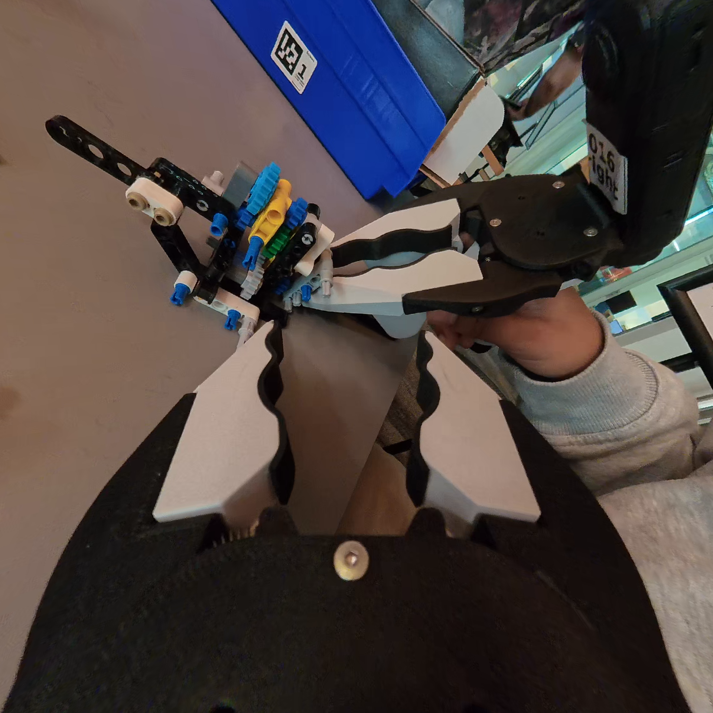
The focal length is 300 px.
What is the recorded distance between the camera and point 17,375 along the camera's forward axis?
90mm

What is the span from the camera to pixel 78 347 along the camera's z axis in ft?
0.337

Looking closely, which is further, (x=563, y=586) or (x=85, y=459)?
(x=85, y=459)

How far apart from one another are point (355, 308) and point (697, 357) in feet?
1.933

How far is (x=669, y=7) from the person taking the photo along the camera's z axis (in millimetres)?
80

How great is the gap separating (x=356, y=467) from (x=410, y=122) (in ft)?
0.959

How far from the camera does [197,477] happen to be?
67mm

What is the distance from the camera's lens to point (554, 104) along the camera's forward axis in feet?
7.292

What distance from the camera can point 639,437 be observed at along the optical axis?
0.204m

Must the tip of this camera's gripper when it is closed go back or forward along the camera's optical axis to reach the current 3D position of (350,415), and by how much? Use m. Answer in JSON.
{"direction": "forward", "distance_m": 0.025}

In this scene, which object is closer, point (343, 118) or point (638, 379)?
point (638, 379)

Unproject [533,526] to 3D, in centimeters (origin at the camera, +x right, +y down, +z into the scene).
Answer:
(3.5, 3.4, 5.9)

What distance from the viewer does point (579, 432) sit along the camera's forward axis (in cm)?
21.4

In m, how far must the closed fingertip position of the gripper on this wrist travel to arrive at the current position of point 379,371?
0.069

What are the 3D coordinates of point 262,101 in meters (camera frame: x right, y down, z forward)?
(-0.082, -0.223, 0.262)

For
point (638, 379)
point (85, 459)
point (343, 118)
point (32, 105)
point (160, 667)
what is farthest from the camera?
point (343, 118)

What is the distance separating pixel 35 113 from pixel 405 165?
0.258 meters

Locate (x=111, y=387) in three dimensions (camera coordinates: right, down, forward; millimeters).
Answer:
(-85, 11, 104)

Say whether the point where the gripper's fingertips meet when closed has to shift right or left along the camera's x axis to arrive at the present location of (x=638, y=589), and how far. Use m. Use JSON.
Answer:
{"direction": "right", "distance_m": 0.047}

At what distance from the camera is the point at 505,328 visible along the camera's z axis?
0.188 meters

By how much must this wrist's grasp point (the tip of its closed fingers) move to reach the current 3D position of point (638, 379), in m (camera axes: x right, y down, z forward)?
(0.191, 0.030, 0.051)

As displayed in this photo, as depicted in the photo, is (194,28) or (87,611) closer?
(87,611)

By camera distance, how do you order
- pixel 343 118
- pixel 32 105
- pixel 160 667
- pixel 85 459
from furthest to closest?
pixel 343 118, pixel 32 105, pixel 85 459, pixel 160 667

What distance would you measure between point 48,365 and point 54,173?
0.274ft

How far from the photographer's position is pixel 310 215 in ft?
0.447

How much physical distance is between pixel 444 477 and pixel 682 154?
0.149 m

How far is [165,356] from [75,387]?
29 millimetres
